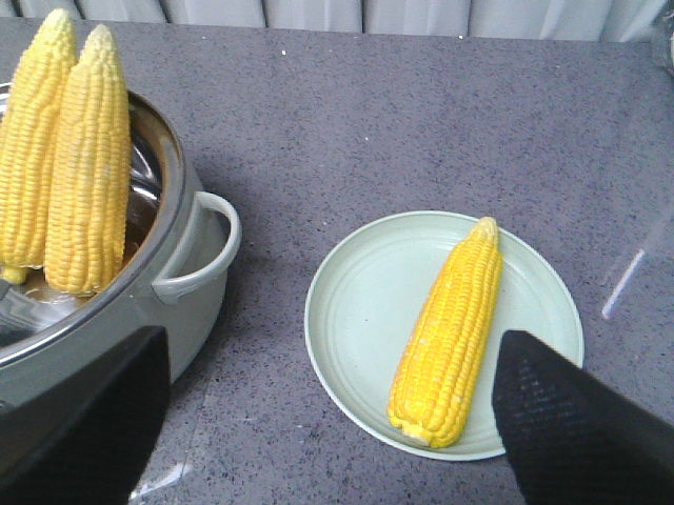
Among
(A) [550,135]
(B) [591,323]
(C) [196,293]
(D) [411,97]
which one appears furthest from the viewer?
(D) [411,97]

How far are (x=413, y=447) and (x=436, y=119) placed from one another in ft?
1.125

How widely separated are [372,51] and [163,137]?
1.162 feet

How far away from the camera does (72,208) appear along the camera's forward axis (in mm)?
333

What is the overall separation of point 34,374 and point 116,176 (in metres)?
0.135

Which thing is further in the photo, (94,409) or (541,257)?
(541,257)

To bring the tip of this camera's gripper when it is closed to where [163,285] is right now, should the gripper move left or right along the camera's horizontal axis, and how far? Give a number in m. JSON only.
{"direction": "left", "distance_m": 0.099}

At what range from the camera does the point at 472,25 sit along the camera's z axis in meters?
0.638

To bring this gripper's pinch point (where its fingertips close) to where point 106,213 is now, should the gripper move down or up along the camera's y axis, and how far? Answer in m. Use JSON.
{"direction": "up", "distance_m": 0.044}

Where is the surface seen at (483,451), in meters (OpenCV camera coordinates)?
(0.087, 0.135, 0.328)

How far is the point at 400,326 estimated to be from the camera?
398 millimetres

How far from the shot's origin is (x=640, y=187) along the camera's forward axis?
1.589ft

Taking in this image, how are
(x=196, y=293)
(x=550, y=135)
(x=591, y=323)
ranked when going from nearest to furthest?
(x=196, y=293), (x=591, y=323), (x=550, y=135)

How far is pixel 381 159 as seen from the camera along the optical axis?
0.518m

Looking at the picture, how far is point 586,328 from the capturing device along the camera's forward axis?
0.401 meters

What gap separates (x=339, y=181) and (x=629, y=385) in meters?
0.288

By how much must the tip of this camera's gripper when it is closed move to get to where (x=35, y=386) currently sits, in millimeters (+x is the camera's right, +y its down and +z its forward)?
(-160, 49, 153)

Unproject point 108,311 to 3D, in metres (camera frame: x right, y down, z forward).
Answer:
(-0.122, 0.041, 0.275)

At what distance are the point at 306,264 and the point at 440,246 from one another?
11.3 centimetres

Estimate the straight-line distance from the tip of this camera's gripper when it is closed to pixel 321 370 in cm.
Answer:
24.6

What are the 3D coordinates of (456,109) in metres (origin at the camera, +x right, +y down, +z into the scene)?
(0.121, -0.133, 0.560)

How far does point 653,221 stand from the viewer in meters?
0.460

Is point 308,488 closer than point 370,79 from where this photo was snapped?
Yes

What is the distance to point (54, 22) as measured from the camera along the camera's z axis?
0.353 metres

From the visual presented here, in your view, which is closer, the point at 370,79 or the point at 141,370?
the point at 141,370

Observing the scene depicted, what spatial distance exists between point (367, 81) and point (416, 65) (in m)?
0.064

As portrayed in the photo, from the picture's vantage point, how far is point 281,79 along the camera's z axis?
60.5 cm
